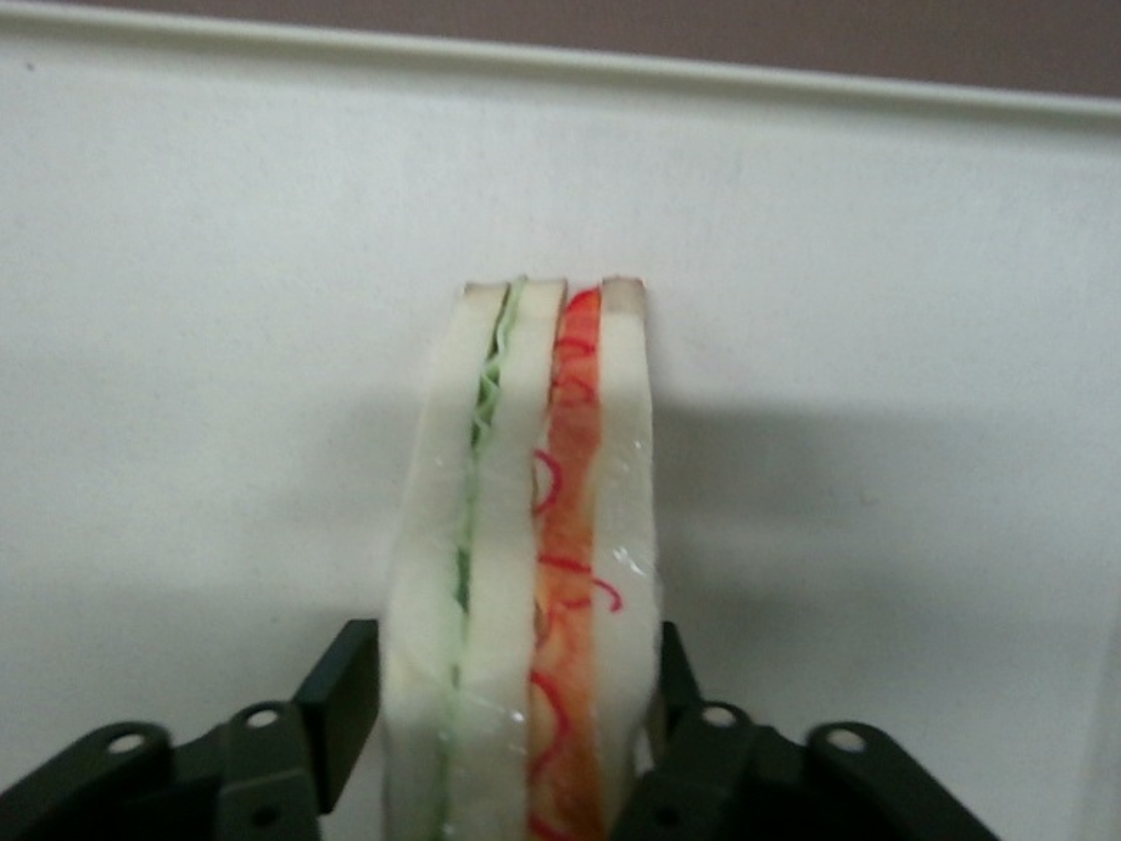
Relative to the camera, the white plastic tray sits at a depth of 18.1 cm.
